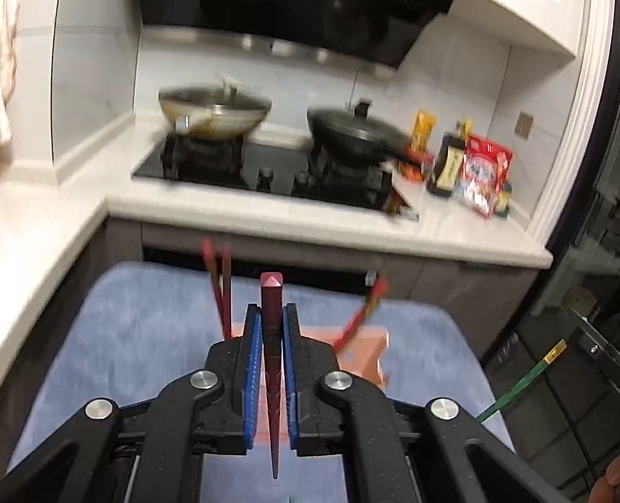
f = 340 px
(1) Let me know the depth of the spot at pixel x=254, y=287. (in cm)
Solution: 61.4 cm.
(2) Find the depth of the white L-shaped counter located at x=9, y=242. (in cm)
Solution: 43.1 cm.
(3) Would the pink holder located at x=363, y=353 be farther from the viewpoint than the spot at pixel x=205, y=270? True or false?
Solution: False.
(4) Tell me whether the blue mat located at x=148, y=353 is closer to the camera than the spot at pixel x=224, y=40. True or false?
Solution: True.
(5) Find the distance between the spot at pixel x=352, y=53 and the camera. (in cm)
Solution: 100.2 cm.
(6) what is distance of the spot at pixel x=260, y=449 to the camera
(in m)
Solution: 0.369 m.
